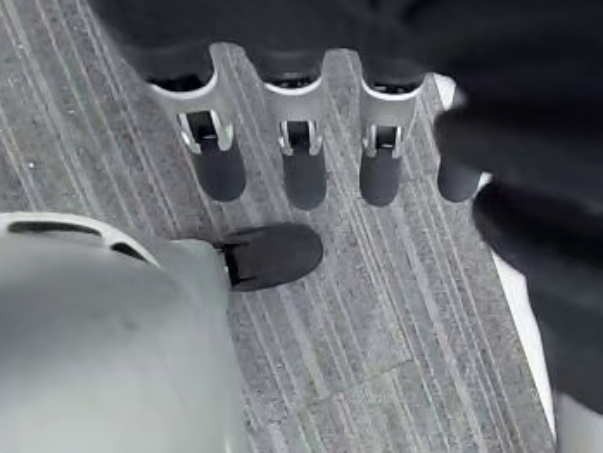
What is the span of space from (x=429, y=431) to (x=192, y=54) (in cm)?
60.3

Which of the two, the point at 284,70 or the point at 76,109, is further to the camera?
the point at 76,109

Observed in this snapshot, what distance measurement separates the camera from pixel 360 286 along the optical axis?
60.5 cm

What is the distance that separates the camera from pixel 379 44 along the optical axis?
0.230 ft

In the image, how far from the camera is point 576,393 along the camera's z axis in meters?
0.057

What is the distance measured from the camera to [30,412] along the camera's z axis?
4.20 inches

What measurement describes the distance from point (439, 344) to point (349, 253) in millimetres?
158

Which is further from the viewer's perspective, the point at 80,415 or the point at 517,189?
the point at 80,415

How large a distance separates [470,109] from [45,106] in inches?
21.33

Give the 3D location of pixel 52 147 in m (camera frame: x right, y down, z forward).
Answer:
(-0.221, -0.072, 0.537)

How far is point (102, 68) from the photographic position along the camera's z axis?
0.534 m

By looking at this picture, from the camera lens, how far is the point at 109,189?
1.777 ft

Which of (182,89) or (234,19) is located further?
(182,89)

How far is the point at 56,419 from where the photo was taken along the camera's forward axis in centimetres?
11.0

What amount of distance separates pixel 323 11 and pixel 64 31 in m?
0.531

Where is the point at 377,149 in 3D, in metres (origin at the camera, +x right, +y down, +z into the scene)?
(0.026, -0.026, 0.175)

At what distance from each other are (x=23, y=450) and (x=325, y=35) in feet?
0.281

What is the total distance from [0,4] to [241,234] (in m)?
0.287

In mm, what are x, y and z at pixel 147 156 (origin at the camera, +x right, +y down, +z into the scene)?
(-141, -67, 541)

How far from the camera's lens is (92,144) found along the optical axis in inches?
21.18

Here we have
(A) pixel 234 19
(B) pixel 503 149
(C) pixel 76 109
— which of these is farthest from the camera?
(C) pixel 76 109

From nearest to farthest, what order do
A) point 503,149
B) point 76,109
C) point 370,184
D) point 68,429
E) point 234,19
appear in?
point 503,149
point 234,19
point 68,429
point 370,184
point 76,109

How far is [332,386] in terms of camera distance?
0.603 meters
